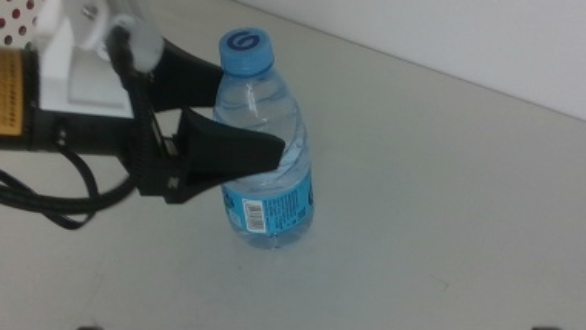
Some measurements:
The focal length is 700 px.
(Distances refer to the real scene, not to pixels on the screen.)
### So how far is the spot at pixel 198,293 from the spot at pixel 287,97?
15.3 centimeters

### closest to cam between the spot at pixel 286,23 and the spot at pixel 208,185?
the spot at pixel 208,185

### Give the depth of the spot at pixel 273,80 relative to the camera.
43.4 centimeters

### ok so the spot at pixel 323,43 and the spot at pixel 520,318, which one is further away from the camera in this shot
the spot at pixel 323,43

